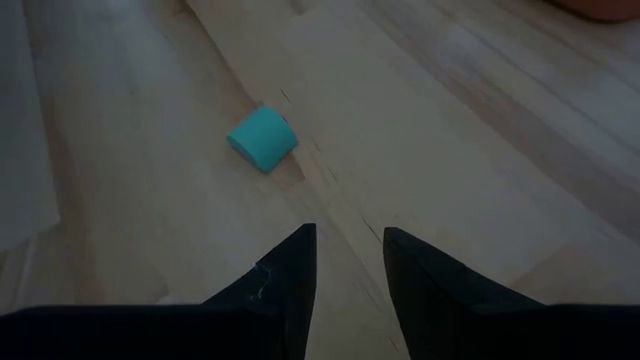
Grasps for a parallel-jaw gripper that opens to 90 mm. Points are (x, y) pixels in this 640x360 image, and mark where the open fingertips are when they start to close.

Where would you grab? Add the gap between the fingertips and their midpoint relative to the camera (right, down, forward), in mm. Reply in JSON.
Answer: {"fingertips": [[230, 174], [291, 109]], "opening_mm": 58, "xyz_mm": [-38, -26, 204]}

